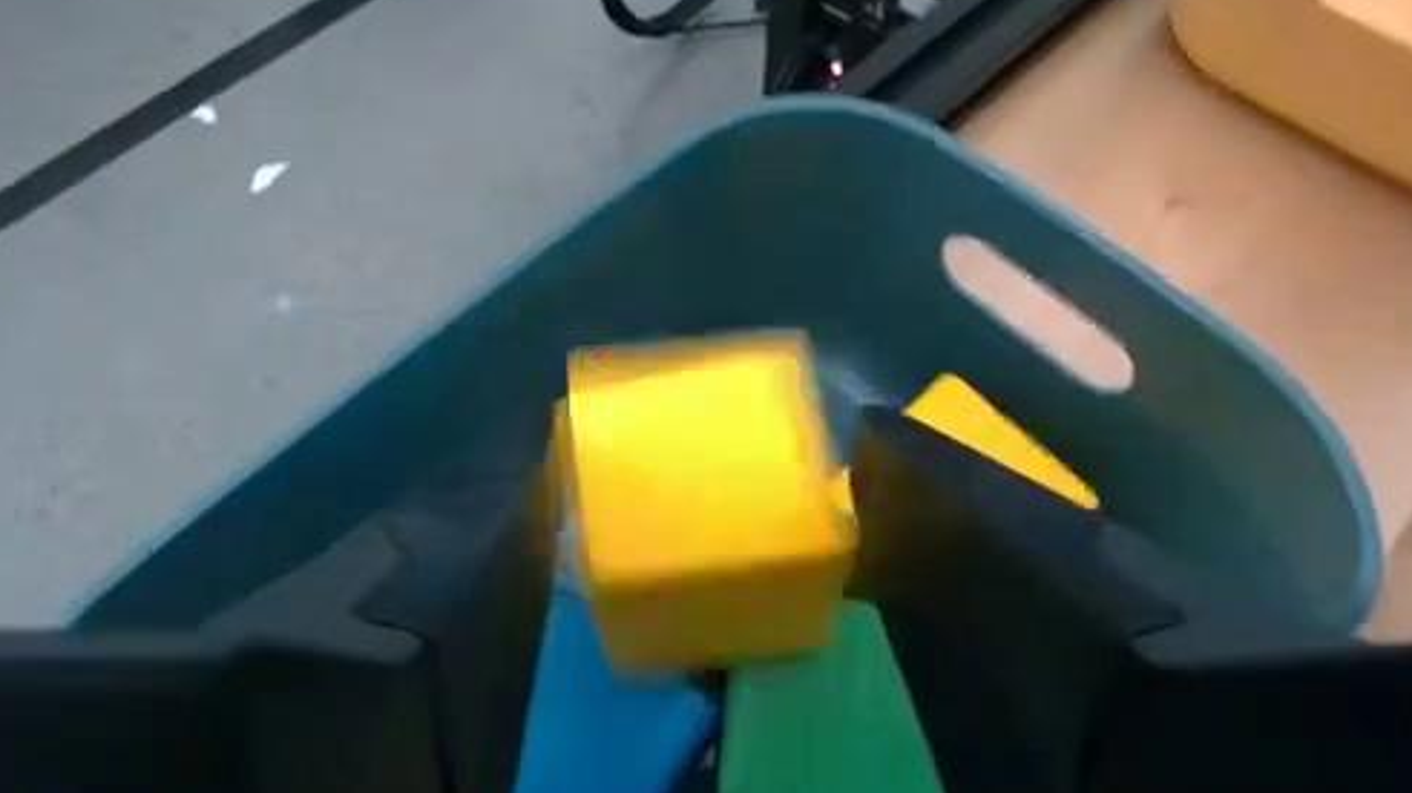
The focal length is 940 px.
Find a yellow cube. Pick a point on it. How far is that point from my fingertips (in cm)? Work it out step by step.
Where the fingertips would meet: pixel (706, 462), depth ≈ 11.0 cm
Yellow cube: pixel (717, 535), depth ≈ 9.6 cm
Forward = object depth - fingertip depth = 9.6 - 11.0 = -1.4 cm
Right of the fingertips ≈ 0.0 cm
Down from the fingertips ≈ 0.5 cm
Total distance = √(forward² + right² + down²) = √((-1.4)² + 0.0² + 0.5²) = 1.5 cm
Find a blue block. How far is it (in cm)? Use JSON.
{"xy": [616, 731], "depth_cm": 12.2}
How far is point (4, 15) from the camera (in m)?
1.467
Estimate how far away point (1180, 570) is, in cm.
6.8
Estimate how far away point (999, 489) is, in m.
0.081
